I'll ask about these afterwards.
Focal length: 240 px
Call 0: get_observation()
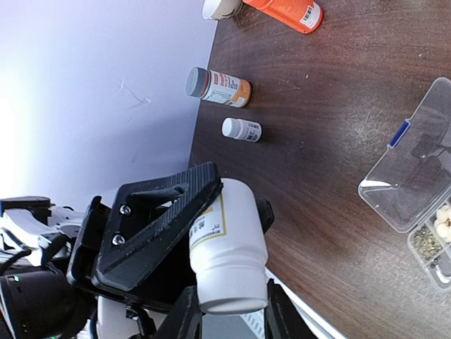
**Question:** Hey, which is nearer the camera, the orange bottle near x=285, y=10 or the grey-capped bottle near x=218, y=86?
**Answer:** The orange bottle

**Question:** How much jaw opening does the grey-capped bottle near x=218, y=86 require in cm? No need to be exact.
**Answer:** Around 5 cm

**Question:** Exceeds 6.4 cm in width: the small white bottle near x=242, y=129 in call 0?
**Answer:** No

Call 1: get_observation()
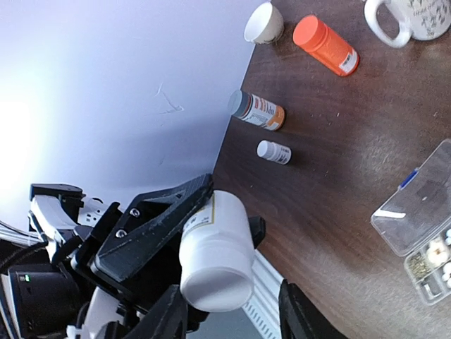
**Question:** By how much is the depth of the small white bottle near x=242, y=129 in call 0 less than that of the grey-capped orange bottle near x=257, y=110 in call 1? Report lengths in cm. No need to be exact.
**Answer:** 6 cm

